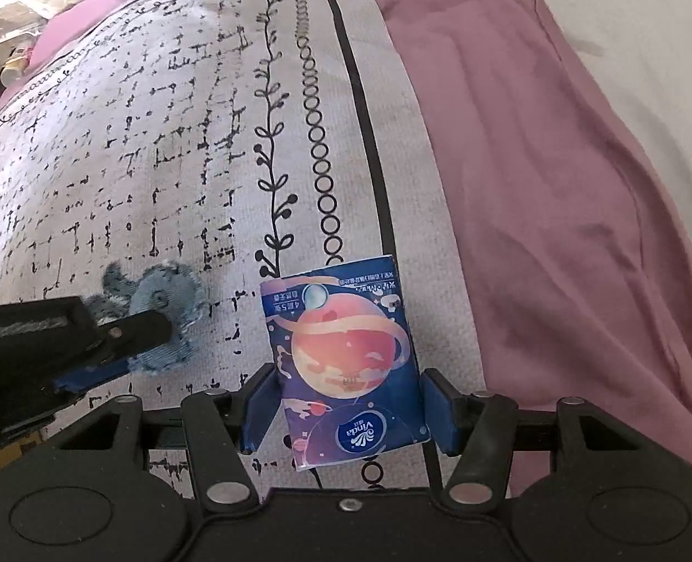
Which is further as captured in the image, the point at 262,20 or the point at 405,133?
the point at 262,20

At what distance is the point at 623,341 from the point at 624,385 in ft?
0.055

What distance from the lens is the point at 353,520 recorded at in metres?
0.052

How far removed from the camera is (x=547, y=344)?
0.497 feet

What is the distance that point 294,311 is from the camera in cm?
13.4

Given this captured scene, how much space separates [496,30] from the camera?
19.2 cm

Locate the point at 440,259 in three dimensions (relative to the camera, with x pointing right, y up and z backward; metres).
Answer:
(0.044, 0.010, -0.191)

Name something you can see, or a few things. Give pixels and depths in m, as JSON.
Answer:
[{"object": "dark blue pocket tissue pack", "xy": [350, 353], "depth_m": 0.129}]

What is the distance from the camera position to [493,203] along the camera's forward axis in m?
0.178

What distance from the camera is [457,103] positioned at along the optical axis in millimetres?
201

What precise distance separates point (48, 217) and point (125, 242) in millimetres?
127

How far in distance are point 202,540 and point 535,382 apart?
14.3 centimetres

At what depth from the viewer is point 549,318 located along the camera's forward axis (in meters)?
0.153

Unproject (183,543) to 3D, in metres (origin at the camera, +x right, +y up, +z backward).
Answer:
(-0.022, -0.036, -0.045)

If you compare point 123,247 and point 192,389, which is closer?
point 192,389

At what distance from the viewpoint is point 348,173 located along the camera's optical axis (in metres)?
0.219

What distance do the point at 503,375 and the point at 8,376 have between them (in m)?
0.190

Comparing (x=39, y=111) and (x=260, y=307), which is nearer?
(x=260, y=307)
